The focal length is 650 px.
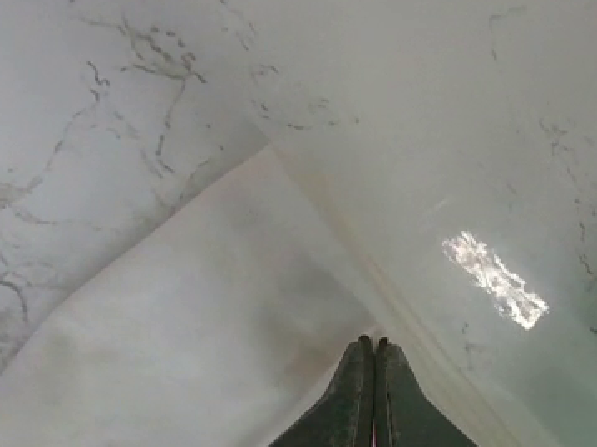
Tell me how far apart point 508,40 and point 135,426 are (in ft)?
0.47

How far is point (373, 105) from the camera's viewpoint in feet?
0.55

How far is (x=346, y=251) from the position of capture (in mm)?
171

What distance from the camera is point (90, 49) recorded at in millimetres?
174

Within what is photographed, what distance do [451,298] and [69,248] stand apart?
10.1 cm

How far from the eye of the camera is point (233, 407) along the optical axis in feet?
0.58

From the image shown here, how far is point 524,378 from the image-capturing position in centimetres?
16.9

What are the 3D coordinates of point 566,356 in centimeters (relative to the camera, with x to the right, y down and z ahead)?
(7.3, 3.6, 16.7)

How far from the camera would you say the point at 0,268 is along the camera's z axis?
0.590 feet

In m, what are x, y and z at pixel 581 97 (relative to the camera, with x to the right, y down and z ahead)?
(0.073, -0.033, 0.163)

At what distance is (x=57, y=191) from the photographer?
17.7 cm

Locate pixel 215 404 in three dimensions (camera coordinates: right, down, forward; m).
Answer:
(-0.022, 0.049, 0.177)

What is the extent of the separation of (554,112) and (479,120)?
0.78 inches

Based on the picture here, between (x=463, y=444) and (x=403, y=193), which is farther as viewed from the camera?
(x=403, y=193)

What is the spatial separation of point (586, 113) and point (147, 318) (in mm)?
127

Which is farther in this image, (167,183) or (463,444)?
(167,183)

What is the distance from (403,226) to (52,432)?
110 millimetres

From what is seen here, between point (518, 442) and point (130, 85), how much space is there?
0.459ft

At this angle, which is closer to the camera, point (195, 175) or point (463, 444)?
point (463, 444)

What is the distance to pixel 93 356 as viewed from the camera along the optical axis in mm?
179

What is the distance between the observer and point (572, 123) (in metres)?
0.16
